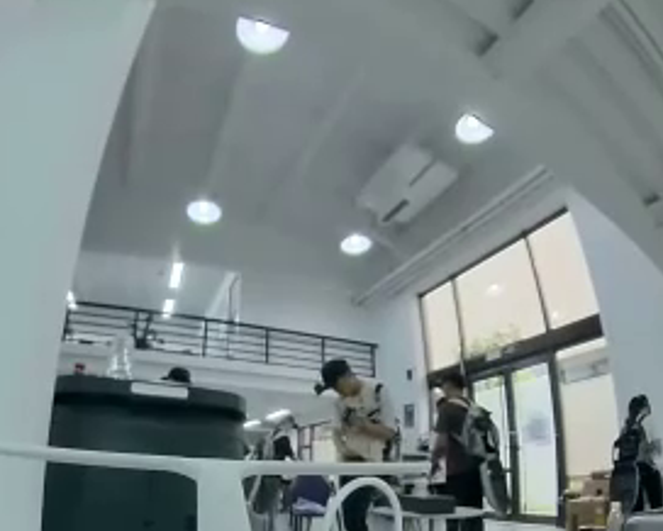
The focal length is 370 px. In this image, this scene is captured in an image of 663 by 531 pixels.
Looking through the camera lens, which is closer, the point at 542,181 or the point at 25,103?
the point at 25,103

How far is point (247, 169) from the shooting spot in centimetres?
555.5

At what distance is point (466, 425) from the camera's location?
2.772m

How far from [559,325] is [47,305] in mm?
5969

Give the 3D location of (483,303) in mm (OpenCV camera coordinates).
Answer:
(2537, 529, 6299)

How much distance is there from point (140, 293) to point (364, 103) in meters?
4.339

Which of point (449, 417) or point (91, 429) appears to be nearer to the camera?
point (91, 429)

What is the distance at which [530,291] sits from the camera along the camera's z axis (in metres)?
5.653

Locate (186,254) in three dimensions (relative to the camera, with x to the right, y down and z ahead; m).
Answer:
(-2.291, -0.262, 5.794)

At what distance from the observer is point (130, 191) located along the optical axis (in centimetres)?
539.6

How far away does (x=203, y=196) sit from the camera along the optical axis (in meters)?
5.805

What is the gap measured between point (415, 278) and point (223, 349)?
145.87 inches

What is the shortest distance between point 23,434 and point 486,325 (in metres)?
6.523

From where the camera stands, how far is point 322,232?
6.723 meters

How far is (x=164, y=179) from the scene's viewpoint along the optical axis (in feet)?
18.027

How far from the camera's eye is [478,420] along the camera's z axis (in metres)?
2.796

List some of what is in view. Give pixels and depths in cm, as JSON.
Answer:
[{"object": "squeegee", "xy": [218, 502], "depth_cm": 11.0}]

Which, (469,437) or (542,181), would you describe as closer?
(469,437)
